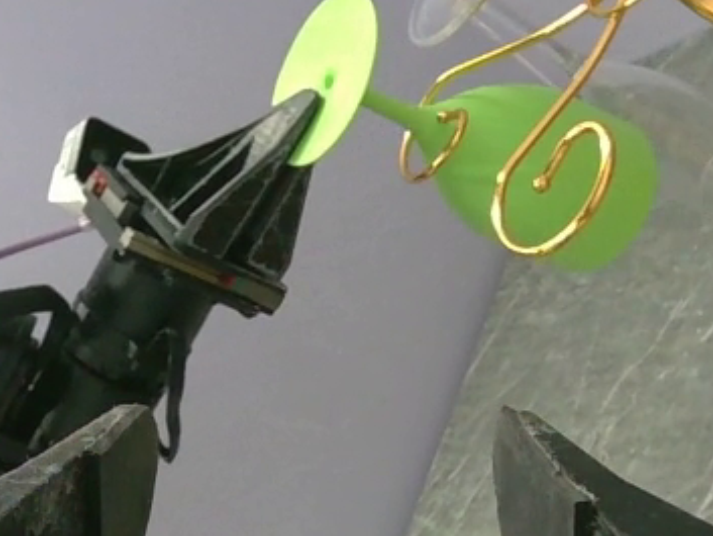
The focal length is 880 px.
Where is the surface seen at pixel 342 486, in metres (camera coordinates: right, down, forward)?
(-0.014, 0.222, 0.878)

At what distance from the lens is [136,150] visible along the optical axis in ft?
1.555

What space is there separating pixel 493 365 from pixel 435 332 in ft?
0.271

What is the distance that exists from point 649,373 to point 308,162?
1.432 ft

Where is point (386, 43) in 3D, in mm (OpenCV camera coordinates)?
(33, -240, 962)

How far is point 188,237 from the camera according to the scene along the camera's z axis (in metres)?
0.356

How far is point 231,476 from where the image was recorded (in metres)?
0.830

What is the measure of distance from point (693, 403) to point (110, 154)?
44.1 cm

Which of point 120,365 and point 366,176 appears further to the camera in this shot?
point 366,176

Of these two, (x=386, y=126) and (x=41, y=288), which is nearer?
(x=41, y=288)

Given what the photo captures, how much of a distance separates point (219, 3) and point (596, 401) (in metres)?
0.526

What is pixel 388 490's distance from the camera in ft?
2.949

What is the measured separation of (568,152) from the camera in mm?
383

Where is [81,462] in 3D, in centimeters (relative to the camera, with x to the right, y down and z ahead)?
(-3.6, 2.6, 11.4)

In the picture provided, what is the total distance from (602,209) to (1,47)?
60.6 cm

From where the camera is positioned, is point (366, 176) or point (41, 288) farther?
point (366, 176)

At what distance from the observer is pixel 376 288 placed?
3.022ft

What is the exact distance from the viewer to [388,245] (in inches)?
36.77

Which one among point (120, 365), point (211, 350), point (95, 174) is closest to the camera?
point (120, 365)

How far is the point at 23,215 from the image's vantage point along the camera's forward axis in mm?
780

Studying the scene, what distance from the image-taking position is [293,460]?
858 mm

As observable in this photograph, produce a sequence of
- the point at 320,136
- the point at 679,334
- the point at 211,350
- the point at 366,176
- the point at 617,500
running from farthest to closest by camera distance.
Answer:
the point at 366,176, the point at 211,350, the point at 679,334, the point at 320,136, the point at 617,500

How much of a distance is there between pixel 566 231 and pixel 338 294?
0.545m
